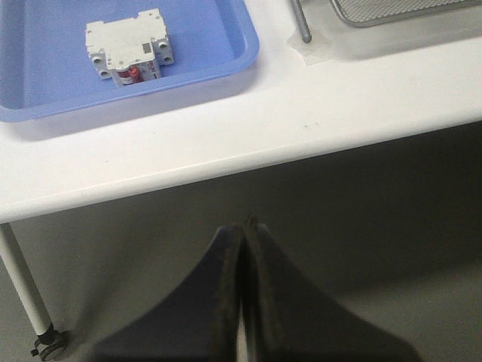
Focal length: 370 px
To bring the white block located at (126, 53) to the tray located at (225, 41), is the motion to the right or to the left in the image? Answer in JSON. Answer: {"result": "right"}
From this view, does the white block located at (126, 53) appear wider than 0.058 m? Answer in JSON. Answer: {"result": true}
